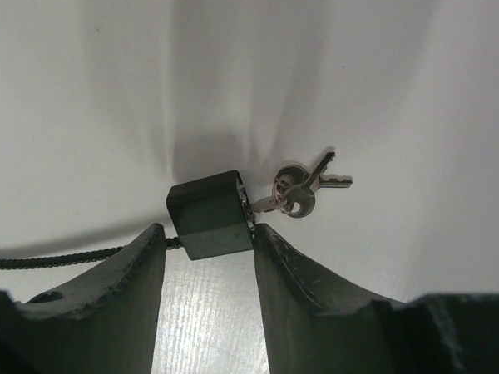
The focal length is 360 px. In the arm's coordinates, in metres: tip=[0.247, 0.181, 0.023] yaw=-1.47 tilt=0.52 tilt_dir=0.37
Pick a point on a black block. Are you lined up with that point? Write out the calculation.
Black block: at (208, 204)
Spot straight below the gripper: (208, 231)
Gap right in the picture: about 0.000 m
Gap up in the picture: about 0.013 m
Picture right, in the arm's axes = (cos(yaw), sin(yaw)) = (cos(-1.47), sin(-1.47)) = (0.101, -0.995)
Picture up, in the arm's axes = (-sin(yaw), cos(yaw)) = (0.995, 0.101)
Move = gap right * picture right + gap up * picture up = 0.000 * (0.101, -0.995) + 0.013 * (0.995, 0.101) = (0.013, 0.001) m
Goal = tip + move = (0.247, 0.181) + (0.013, 0.001) = (0.260, 0.182) m
Distance to move = sqrt(0.013^2 + 0.001^2) = 0.013 m
Lined up (within 0.02 m)? 0.013 < 0.02, so yes
